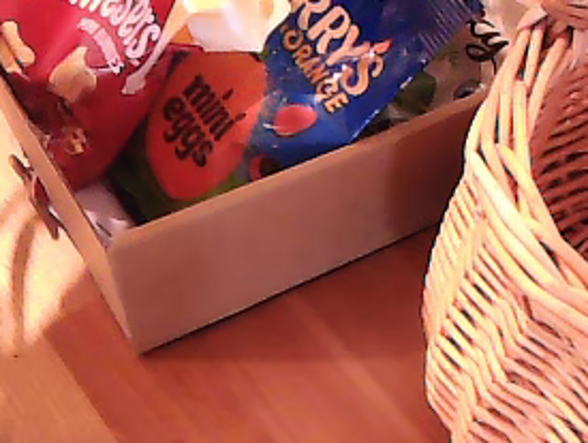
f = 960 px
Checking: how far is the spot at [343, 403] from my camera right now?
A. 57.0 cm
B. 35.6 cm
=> B. 35.6 cm
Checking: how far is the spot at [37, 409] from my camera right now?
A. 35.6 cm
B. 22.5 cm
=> A. 35.6 cm
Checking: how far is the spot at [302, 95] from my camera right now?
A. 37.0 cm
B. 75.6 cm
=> A. 37.0 cm
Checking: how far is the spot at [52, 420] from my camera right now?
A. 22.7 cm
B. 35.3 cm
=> B. 35.3 cm
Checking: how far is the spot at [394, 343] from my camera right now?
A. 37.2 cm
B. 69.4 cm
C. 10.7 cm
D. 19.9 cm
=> A. 37.2 cm
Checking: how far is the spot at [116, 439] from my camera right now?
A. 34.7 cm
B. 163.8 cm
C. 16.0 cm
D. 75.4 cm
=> A. 34.7 cm
